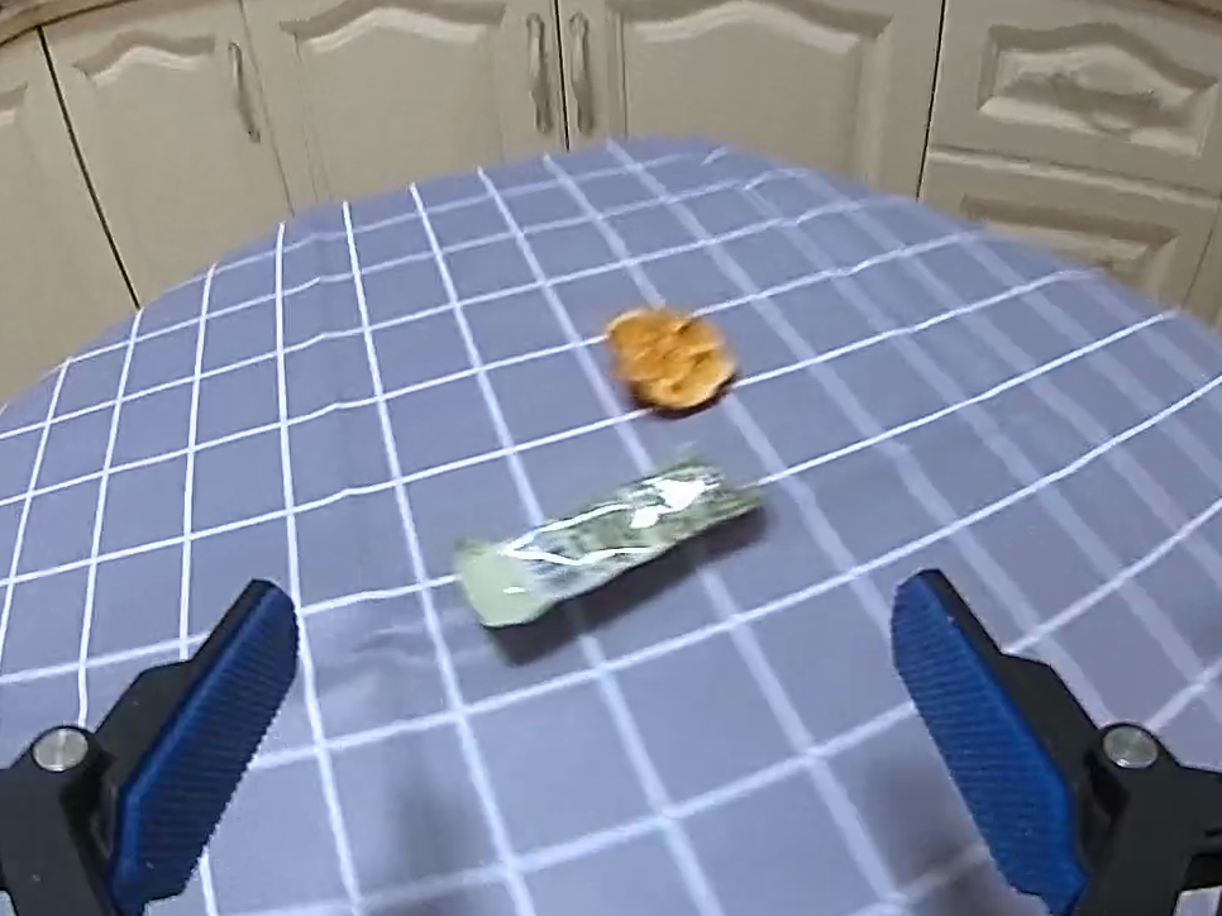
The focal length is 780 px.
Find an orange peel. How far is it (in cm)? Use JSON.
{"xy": [668, 356], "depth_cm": 23.9}
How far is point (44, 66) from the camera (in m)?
0.909
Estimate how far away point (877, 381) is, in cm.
23.8
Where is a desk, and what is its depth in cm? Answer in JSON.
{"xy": [965, 411], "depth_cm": 22.4}
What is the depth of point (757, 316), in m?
0.267
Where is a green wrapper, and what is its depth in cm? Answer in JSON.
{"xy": [609, 539], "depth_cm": 18.8}
